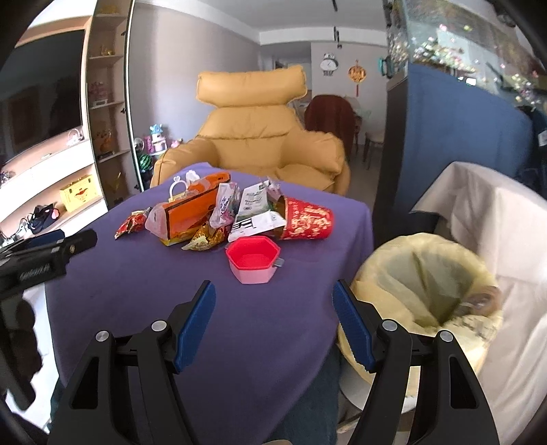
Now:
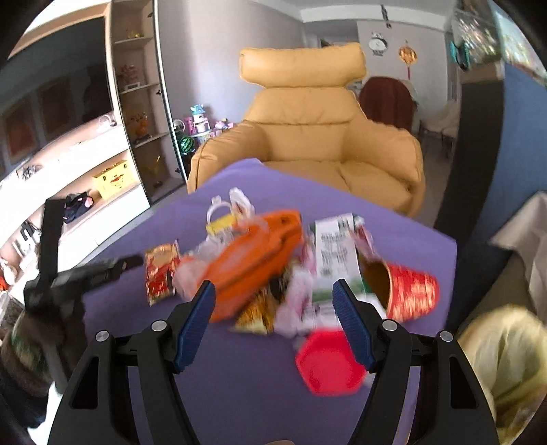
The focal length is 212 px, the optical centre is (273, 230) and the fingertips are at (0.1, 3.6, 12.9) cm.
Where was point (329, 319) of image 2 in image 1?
[249, 229]
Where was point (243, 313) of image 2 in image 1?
[192, 237]
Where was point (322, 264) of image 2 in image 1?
[245, 205]
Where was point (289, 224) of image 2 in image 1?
[222, 179]
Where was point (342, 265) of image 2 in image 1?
[258, 204]
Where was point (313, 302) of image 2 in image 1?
[237, 221]
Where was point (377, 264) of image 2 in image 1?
[281, 198]
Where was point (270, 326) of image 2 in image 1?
[211, 242]
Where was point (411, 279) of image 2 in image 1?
[305, 205]
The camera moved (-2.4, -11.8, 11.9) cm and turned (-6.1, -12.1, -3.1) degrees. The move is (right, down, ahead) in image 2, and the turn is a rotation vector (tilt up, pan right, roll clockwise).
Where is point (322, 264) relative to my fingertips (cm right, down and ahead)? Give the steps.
Match in image 1: (245, 205)
Lens distortion: small
Corrected for the turn = (245, 205) rotated by (6.1, 12.1, 3.1) degrees = (292, 182)
Parallax in y = 182 - 264 = -82 px
Pixels from centre = 182 - 230 = -48 px
Depth = (focal length * move down - pixels from centre * move ahead) / parallax = (212 * (-11.8) - (-48) * 11.9) / (-82) = (-2501.6 - (-571.2)) / (-82) = -1930.4 / (-82) = 23.5 cm
Right of the camera ~ 5.6 cm
Down from the camera ~ 3.8 cm
Offset = (right, down, depth) - fingertips = (5.6, 3.8, 23.5) - (0.1, 3.6, 12.9) = (5.5, 0.2, 10.6) cm
Between the fingers? no
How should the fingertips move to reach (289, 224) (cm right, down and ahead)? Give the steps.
Match in image 1: (222, 179)
Lens distortion: small
Corrected for the turn = (222, 179) rotated by (6.1, 12.1, 3.1) degrees = (270, 155)
Parallax in y = 155 - 224 = -69 px
Pixels from centre = 155 - 230 = -75 px
Depth = (focal length * move down - pixels from centre * move ahead) / parallax = (212 * (-11.8) - (-75) * 11.9) / (-69) = (-2501.6 - (-892.5)) / (-69) = -1609.1 / (-69) = 23.3 cm
Right of the camera = (x - centre x) * depth / focal length = (289 - 273) * 23.3 / 212 = 1.8 cm
Down from the camera = (y - centre y) * depth / focal length = (224 - 230) * 23.3 / 212 = -0.7 cm
Offset = (right, down, depth) - fingertips = (1.8, -0.7, 23.3) - (0.1, 3.6, 12.9) = (1.7, -4.3, 10.4) cm
Between the fingers? no
